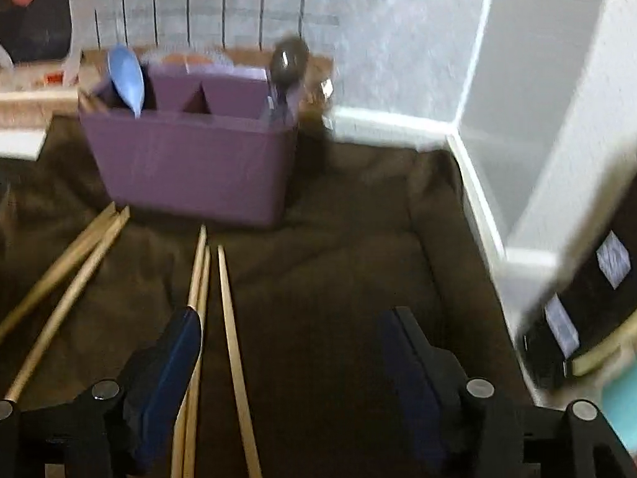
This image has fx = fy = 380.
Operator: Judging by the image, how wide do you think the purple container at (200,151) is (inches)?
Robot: Around 5.1 inches across.
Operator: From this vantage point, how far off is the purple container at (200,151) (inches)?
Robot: 11.3 inches.
